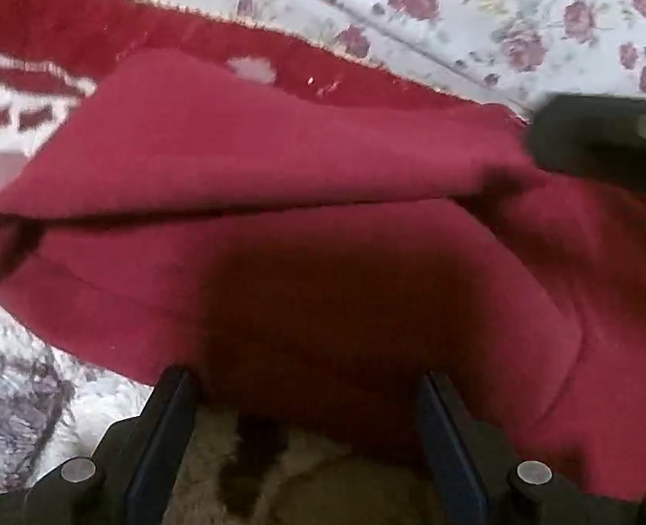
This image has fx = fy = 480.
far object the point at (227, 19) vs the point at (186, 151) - The point at (227, 19).
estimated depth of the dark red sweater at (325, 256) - 5.1 inches.
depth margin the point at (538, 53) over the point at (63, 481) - 8.2 inches.
